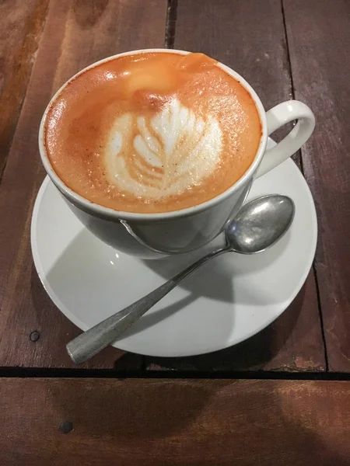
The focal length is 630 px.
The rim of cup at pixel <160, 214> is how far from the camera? Around 278 mm.
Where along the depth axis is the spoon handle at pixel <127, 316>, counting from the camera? Around 306 mm.
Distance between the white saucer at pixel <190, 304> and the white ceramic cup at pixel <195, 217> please Around 56 mm.
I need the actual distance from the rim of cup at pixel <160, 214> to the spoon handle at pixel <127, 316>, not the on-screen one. Around 58 mm.
